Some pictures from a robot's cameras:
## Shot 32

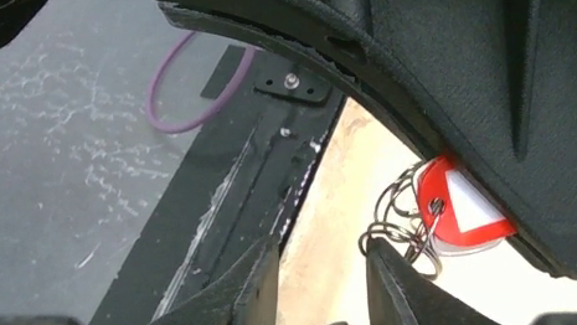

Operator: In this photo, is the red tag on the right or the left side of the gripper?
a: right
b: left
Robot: a
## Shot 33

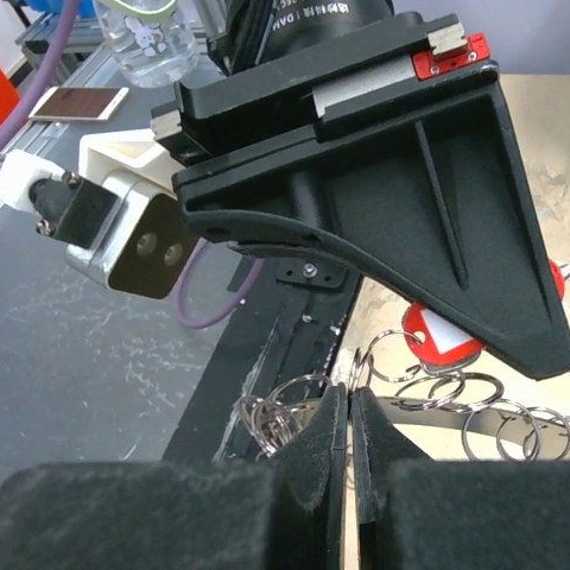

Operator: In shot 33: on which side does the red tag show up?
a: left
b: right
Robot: b
